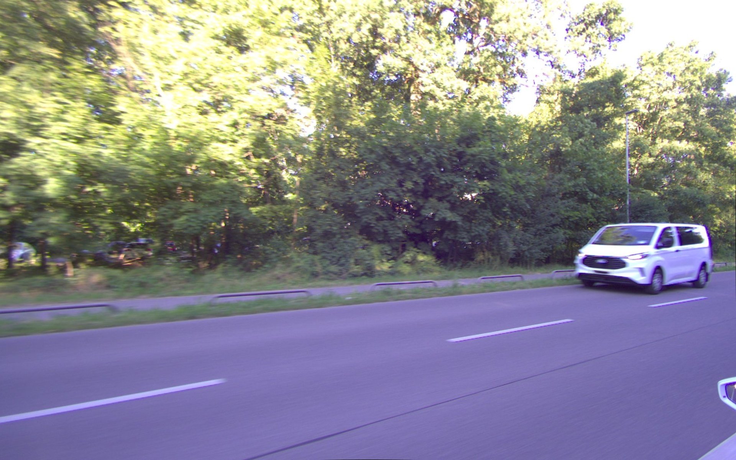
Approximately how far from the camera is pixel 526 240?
1832 centimetres

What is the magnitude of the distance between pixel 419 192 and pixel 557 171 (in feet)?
24.4

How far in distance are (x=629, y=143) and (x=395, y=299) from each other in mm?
22905

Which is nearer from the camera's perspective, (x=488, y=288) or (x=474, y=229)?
(x=488, y=288)

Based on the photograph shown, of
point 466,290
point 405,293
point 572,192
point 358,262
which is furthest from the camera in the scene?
point 572,192

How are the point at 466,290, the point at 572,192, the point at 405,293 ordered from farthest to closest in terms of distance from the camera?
the point at 572,192
the point at 466,290
the point at 405,293

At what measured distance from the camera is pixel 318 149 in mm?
14869

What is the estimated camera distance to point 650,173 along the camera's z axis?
23.7 meters

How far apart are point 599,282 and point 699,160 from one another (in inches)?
725

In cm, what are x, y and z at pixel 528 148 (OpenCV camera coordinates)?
(753, -389, 1800)

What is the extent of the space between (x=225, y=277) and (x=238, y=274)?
3.37 feet

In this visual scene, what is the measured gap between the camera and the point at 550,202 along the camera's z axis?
710 inches

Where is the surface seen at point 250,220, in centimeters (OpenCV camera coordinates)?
(-448, -43, 1405)

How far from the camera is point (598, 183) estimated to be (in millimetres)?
20621

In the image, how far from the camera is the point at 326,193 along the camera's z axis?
50.8ft

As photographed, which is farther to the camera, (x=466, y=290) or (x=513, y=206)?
(x=513, y=206)

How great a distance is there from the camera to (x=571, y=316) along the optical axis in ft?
22.0

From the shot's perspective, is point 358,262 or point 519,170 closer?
point 358,262

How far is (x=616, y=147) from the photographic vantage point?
84.0 feet

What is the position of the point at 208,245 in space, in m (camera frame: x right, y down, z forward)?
(-7.85, 0.61, 18.28)

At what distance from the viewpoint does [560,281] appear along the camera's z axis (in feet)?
38.3

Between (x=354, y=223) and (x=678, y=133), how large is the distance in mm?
23726

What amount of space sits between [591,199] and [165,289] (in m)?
20.7
